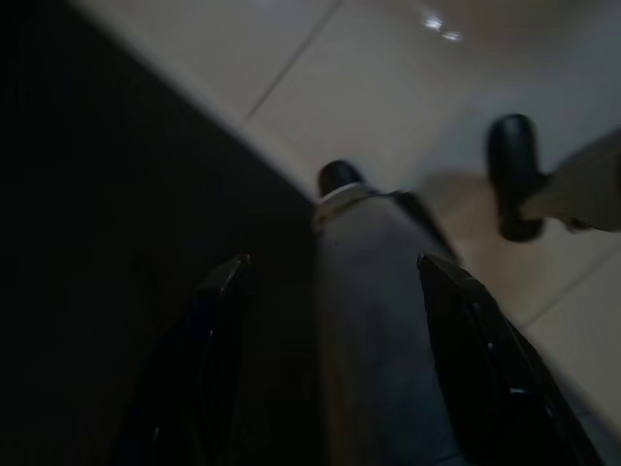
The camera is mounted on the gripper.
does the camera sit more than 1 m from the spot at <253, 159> no
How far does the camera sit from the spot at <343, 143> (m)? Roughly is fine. 0.58 m or so.
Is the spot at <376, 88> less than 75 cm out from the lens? yes
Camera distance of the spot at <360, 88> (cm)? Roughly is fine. Estimated at 57 cm.
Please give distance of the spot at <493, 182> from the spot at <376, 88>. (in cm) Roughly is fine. Close to 22 cm.
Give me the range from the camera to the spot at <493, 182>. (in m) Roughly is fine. Around 0.58 m.
